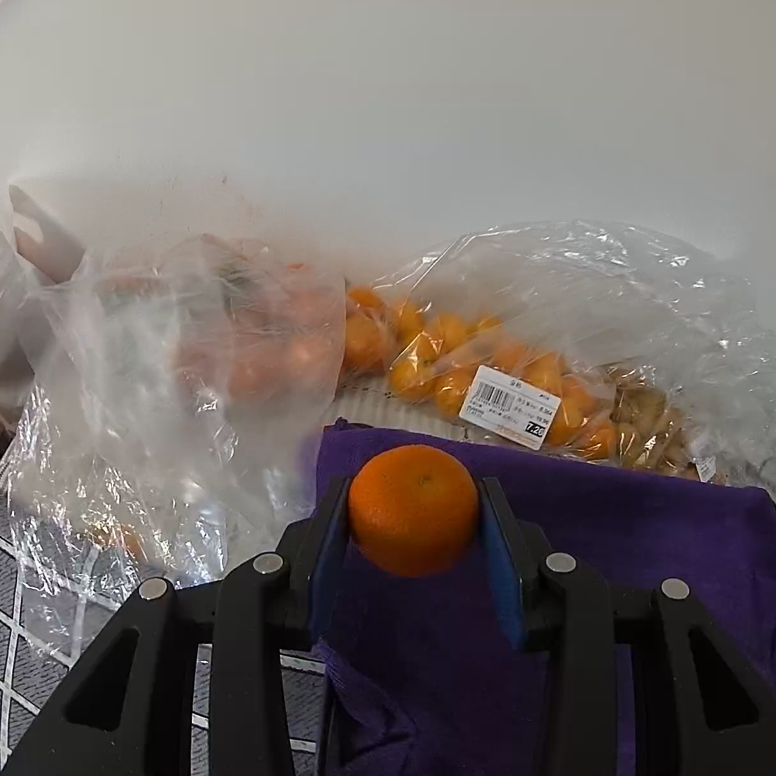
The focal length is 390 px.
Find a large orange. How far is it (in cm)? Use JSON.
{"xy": [413, 508], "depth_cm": 9.9}
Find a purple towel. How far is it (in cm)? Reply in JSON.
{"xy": [435, 693], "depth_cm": 13.1}
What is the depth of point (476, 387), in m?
0.249
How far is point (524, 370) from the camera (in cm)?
25.4
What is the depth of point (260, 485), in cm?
16.8
